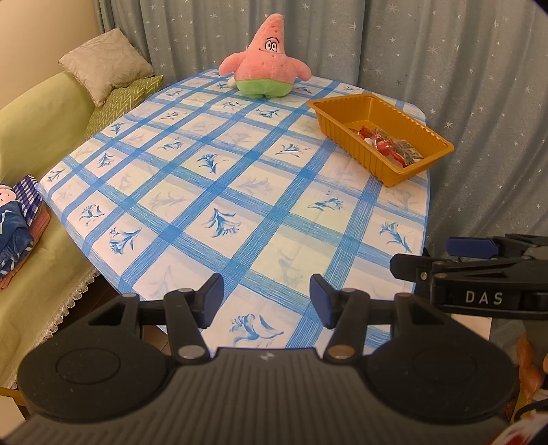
range to the spot at (x=446, y=361) (centimeters) = 4.6
camera-nearest of the green zigzag cushion near (x=122, y=99) and the spot at (x=141, y=253) = spot at (x=141, y=253)
larger camera distance the spot at (x=56, y=150) or the spot at (x=165, y=137) = spot at (x=56, y=150)
camera-to-spot at (x=300, y=256) distance (centimeters) = 33.4
the spot at (x=145, y=54) compared to the spot at (x=79, y=85), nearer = spot at (x=79, y=85)
3D dist the green zigzag cushion near (x=122, y=99) to the spot at (x=165, y=137) (centimeters) = 73.1
range the spot at (x=79, y=85) to the spot at (x=141, y=253) (centimeters) = 127.9
